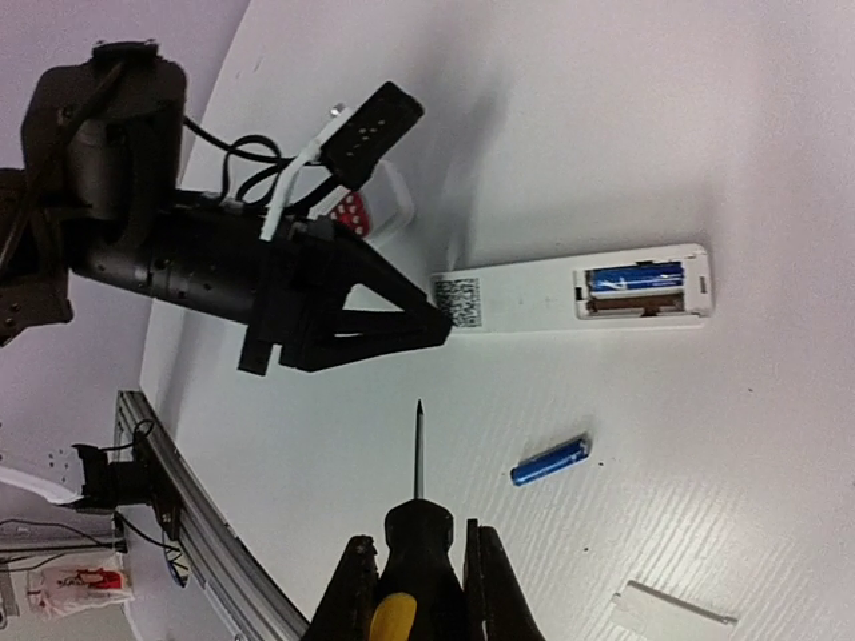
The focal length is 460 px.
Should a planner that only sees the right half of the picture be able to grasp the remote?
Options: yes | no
yes
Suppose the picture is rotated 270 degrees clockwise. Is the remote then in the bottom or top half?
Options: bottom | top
top
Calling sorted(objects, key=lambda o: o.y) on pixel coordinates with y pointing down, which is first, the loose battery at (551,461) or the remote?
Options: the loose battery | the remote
the remote
